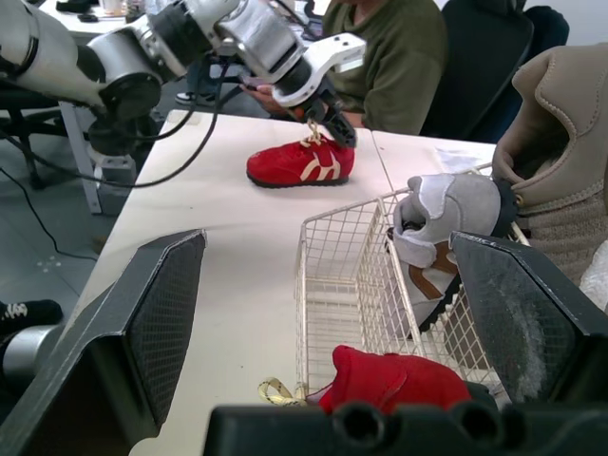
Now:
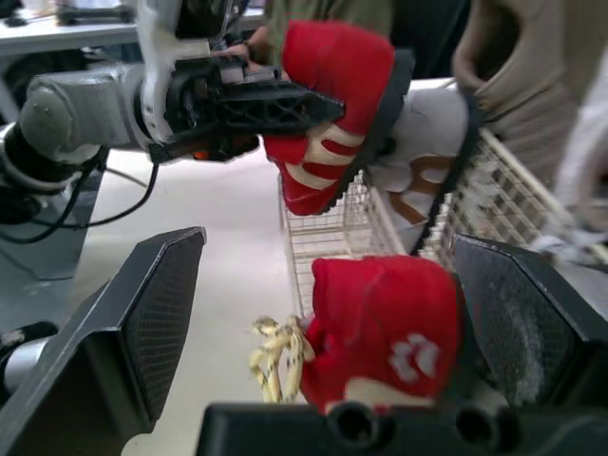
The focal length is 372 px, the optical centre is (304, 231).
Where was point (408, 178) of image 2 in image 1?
[431, 257]
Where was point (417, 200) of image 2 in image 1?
[437, 278]
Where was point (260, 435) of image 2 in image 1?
on the gripper
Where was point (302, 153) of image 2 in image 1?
moved
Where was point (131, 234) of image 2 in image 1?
hidden
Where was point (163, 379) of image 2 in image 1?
on the gripper
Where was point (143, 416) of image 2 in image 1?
on the gripper
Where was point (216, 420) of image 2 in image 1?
on the gripper
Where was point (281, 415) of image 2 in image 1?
on the gripper
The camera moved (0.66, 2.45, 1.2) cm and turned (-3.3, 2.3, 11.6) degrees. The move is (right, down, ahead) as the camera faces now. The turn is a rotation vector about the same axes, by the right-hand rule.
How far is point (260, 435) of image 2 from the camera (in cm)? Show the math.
Same point in image 1: it moves with the camera, so can't triangulate
Depth by eye ≈ 4.5 cm
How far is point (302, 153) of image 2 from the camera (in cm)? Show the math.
Same point in image 1: it moved, so can't triangulate
Depth by eye ≈ 21.1 cm
